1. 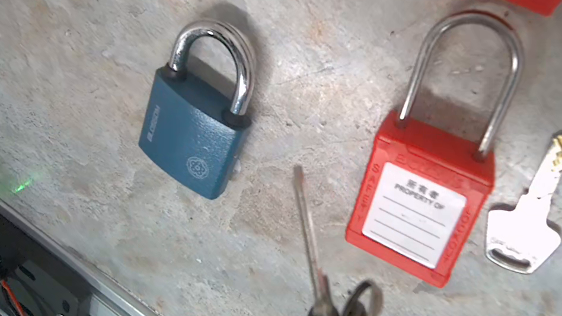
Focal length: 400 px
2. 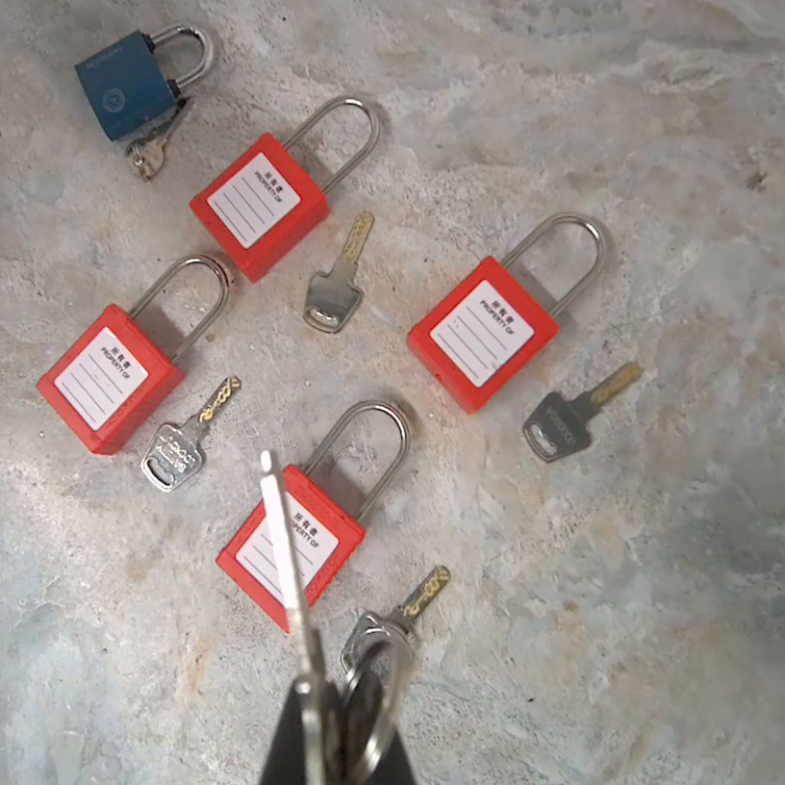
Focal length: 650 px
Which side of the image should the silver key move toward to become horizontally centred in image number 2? Right.
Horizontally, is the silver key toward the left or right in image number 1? Right.
